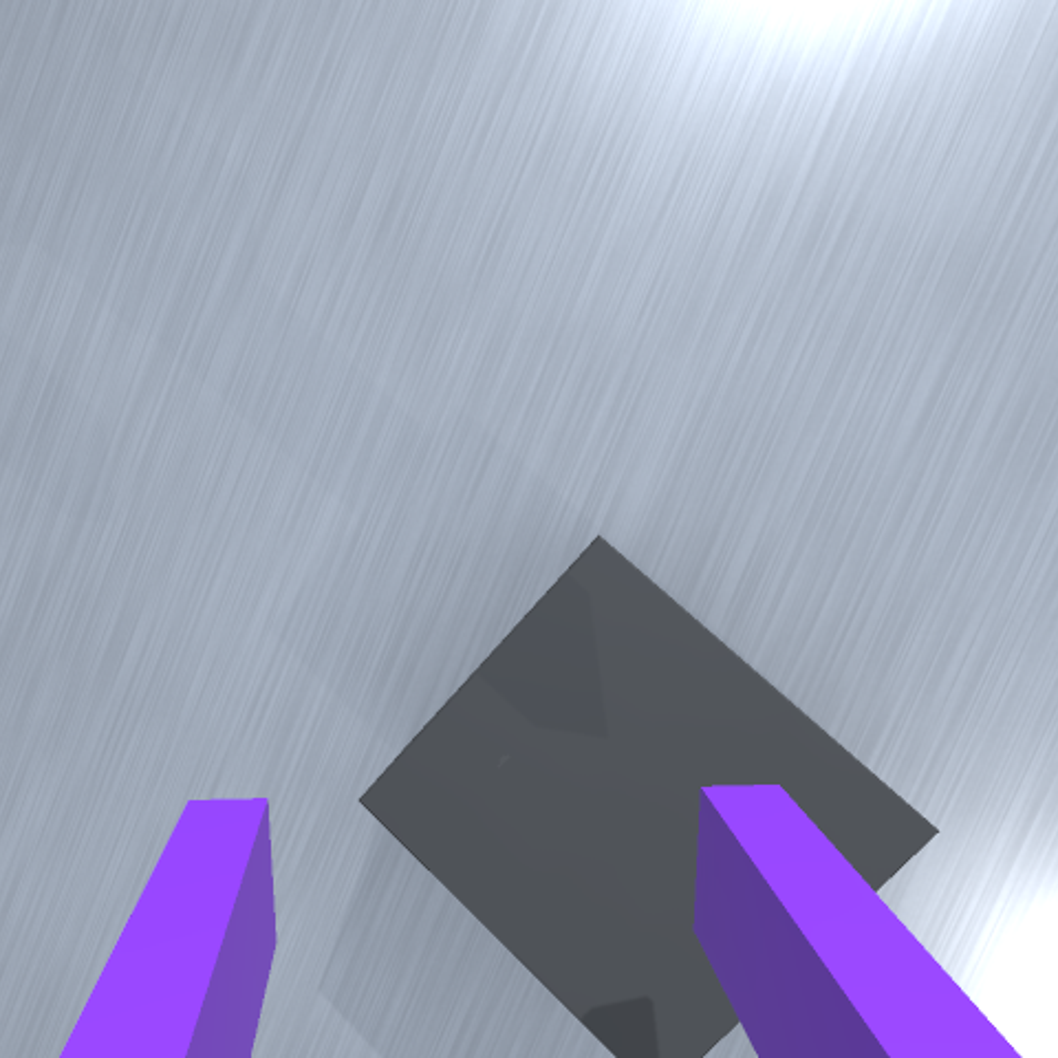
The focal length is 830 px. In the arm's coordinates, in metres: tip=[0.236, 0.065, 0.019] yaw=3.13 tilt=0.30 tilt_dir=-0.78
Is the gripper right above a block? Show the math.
Block: at (611, 799)
Going straight down, the gripper lands at: (510, 783)
Gap right in the image ≈ 0.013 m
Gap up in the image ≈ -0.001 m
Image right, in the arm's axes = (cos(yaw), sin(yaw)) = (cos(3.13), sin(3.13)) = (-1.000, 0.012)
Image up, in the arm's axes = (-sin(yaw), cos(yaw)) = (-0.012, -1.000)
Move = gap right × image right + gap up × image up = 0.013 × (-1.000, 0.012) + (-0.001) × (-0.012, -1.000) = (-0.013, 0.001) m
New position = tip + move = (0.236, 0.065) + (-0.013, 0.001) = (0.223, 0.066) m
Length of the move = √((-0.013)² + 0.001²) = 0.013 m
Lined up (within 0.02 m)? 0.013 < 0.02, so yes
